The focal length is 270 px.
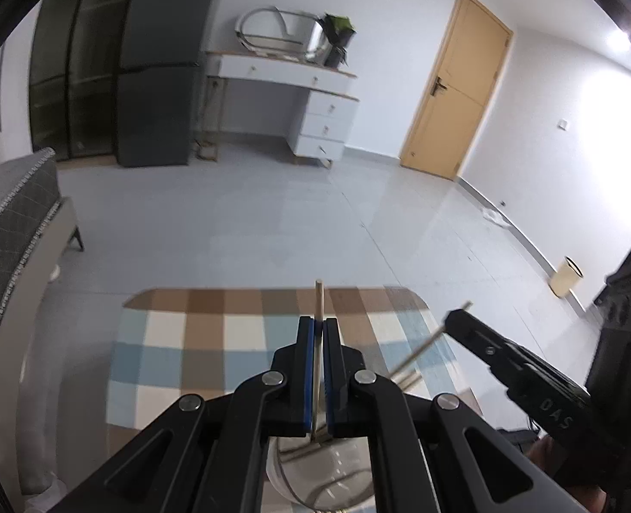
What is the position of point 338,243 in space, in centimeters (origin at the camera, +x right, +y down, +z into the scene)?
(10.5, -5.7, 119.9)

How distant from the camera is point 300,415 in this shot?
65mm

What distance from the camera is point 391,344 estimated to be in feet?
1.382

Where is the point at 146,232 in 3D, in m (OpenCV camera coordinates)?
(-0.701, -0.104, 0.937)

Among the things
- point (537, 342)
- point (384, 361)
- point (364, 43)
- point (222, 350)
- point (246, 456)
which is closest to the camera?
point (246, 456)

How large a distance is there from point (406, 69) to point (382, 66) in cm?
24.2

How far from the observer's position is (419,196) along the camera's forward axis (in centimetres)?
198.5

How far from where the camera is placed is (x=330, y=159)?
1.757m

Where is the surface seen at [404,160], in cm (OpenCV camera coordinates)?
(89.4, -97.0, 245.6)

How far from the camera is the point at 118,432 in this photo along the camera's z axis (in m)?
0.202

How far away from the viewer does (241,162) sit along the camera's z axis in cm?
160.5

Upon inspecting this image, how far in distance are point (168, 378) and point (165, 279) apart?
611 millimetres

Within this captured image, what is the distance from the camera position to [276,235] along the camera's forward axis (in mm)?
1135

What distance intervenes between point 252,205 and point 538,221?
2500 millimetres

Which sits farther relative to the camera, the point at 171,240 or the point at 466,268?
the point at 466,268

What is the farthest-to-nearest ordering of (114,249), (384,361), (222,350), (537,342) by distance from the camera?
1. (537,342)
2. (114,249)
3. (384,361)
4. (222,350)

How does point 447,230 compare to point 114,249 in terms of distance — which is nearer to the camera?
point 114,249

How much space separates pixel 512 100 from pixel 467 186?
47.28 inches

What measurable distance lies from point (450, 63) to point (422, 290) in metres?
2.216

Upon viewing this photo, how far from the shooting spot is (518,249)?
187.2 cm

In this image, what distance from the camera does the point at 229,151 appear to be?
169.8 centimetres

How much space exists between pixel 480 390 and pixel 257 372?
0.882 meters

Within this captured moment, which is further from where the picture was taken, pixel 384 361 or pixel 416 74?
pixel 416 74
